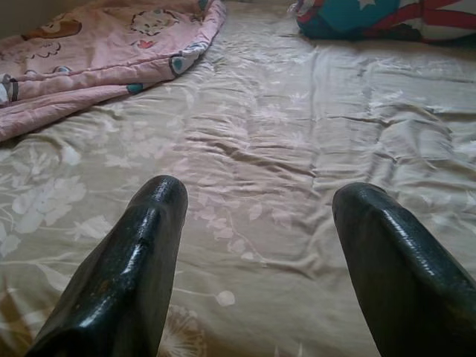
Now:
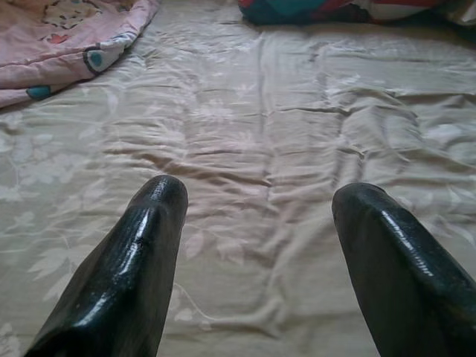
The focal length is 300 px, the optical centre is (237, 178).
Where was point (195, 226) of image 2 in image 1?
[256, 199]
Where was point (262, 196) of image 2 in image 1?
[308, 183]
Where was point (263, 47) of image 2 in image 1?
[316, 60]
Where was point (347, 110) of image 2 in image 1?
[387, 122]
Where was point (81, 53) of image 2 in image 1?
[167, 59]
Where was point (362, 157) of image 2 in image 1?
[395, 162]
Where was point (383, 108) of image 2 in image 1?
[420, 123]
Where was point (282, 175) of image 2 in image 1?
[325, 169]
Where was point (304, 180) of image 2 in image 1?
[343, 174]
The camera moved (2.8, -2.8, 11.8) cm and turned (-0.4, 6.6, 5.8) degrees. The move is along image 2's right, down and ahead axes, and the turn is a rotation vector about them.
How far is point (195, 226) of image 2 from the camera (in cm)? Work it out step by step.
Same point in image 1: (256, 199)
Lens distortion: small
With the camera's turn undone = (256, 199) rotated by (0.4, -6.6, -5.8) degrees = (223, 197)
Disparity in y = 197 - 226 = -29 px
Pixels from centre = 197 - 178 = 19 px
Depth = (focal length * move down - pixels from centre * move ahead) / disparity = (300 * (-2.8) - 19 * 11.8) / (-29) = (-840 - 224.2) / (-29) = -1064.2 / (-29) = 36.7 cm
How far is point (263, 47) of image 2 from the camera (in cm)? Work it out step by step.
Same point in image 1: (316, 60)
Lens distortion: small
With the camera's turn undone = (316, 60) rotated by (0.4, -6.6, -5.8) degrees = (268, 55)
Disparity in y = 55 - 47 = 8 px, too small to triangulate
Depth ~ 79.6 cm
